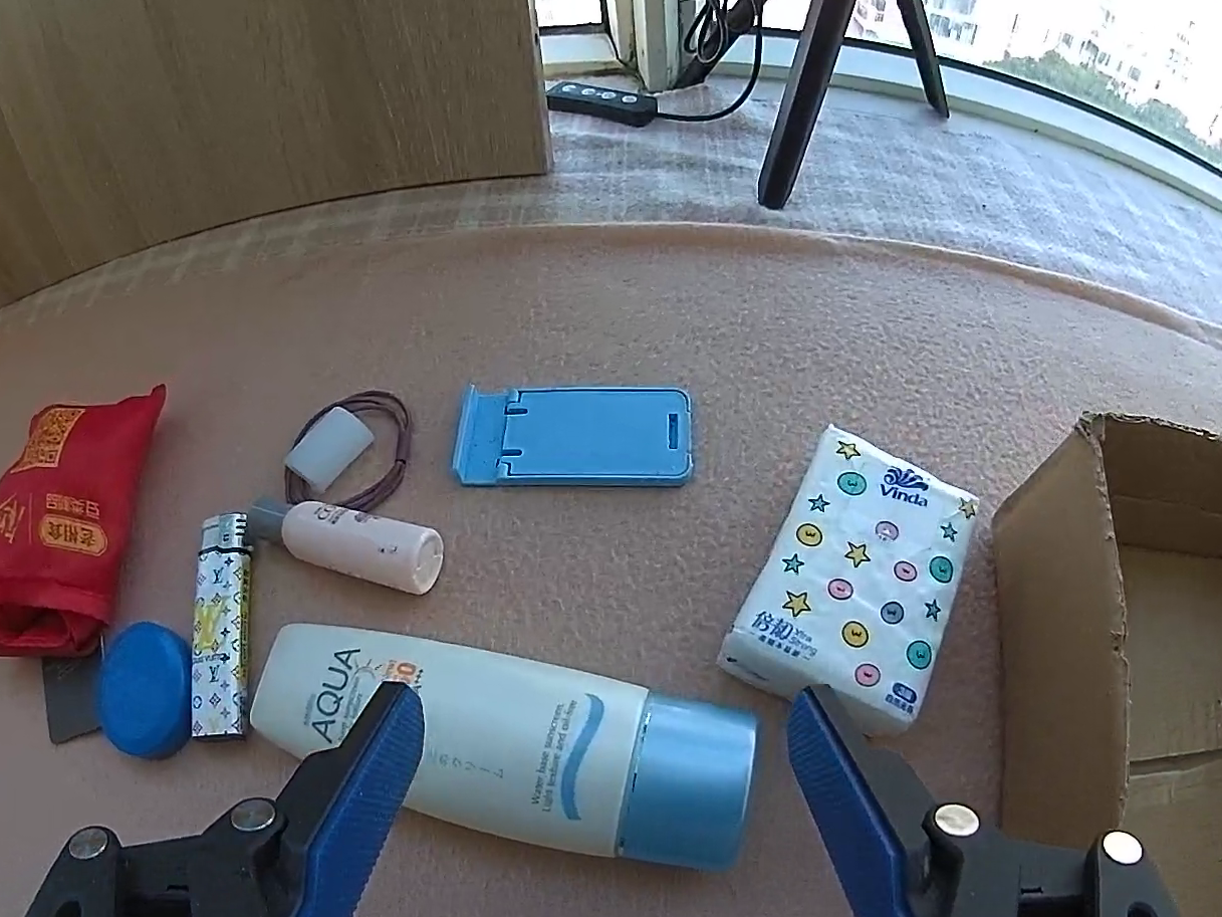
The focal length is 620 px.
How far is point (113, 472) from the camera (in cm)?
19.4
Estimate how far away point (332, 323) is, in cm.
24.3
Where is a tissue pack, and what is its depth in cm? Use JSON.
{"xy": [857, 592], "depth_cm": 14.8}
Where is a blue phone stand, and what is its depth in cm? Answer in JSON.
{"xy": [575, 436], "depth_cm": 20.2}
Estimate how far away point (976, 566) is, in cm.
17.5
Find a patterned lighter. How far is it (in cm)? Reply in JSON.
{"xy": [221, 627], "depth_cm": 17.8}
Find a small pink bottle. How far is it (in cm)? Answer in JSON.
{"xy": [359, 543], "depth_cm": 18.0}
